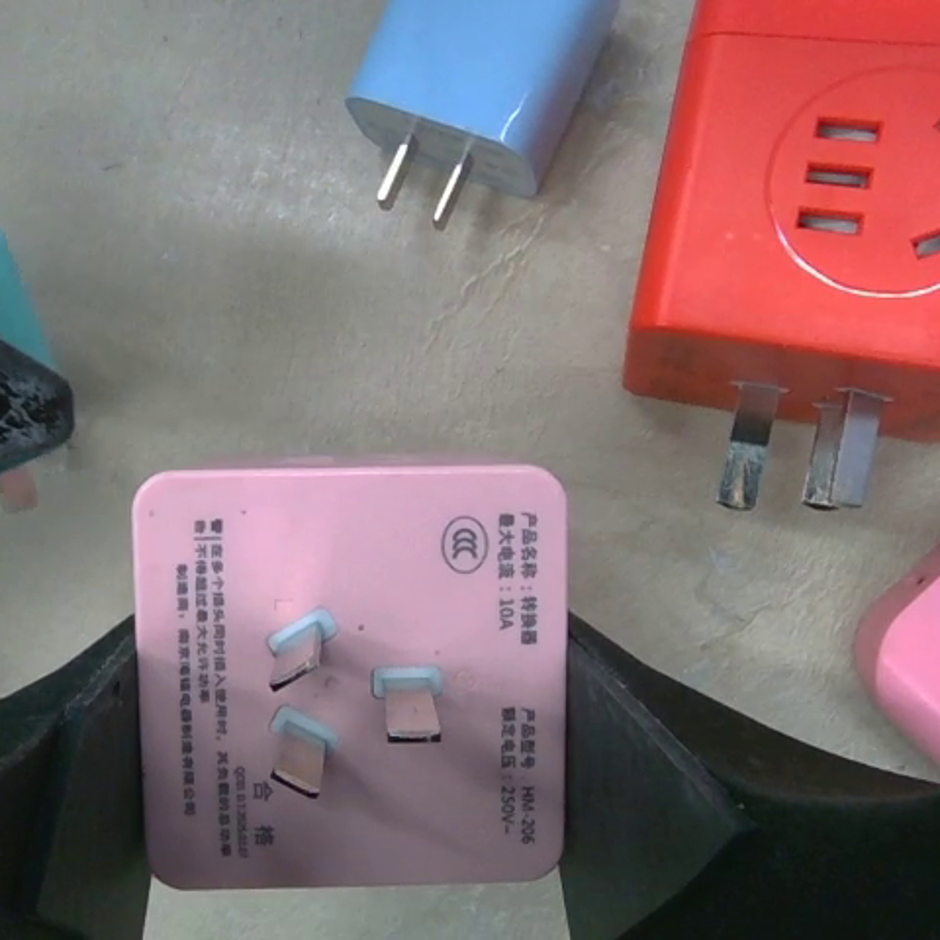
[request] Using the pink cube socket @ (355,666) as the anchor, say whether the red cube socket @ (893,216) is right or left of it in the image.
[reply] Right
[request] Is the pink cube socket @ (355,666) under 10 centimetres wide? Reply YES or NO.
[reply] YES
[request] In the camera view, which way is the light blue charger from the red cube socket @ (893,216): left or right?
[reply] Left
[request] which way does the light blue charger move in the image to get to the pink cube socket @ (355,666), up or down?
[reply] Down
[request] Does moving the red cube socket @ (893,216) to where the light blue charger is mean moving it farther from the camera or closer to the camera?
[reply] Farther
